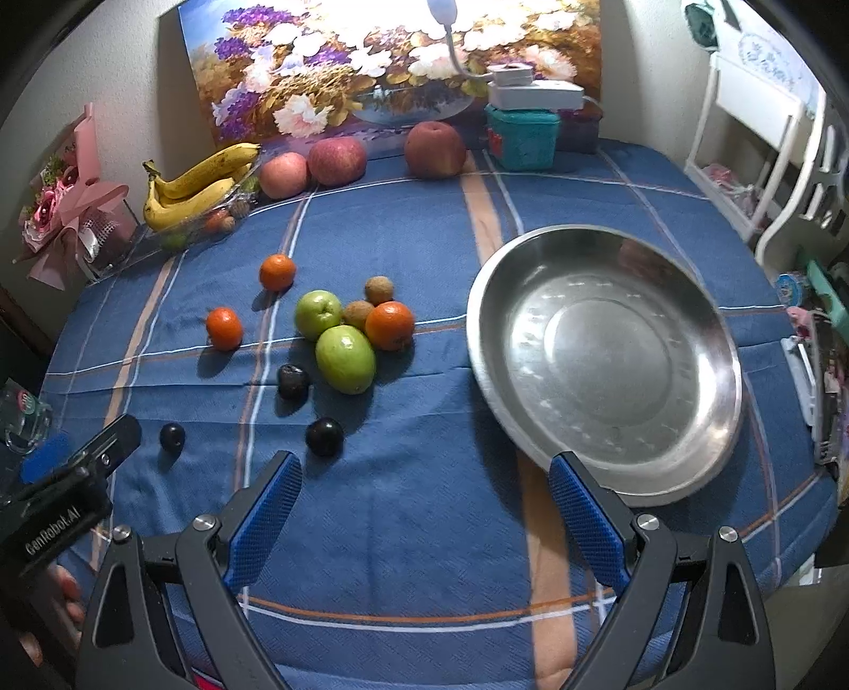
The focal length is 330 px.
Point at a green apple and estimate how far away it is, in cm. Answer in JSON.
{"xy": [346, 358], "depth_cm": 21.2}
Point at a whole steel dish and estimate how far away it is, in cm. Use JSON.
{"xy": [599, 353], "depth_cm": 23.0}
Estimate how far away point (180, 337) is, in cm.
28.5
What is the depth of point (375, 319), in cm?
22.9
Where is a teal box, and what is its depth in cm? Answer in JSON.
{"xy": [523, 137], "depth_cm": 31.5}
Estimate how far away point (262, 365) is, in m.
0.255
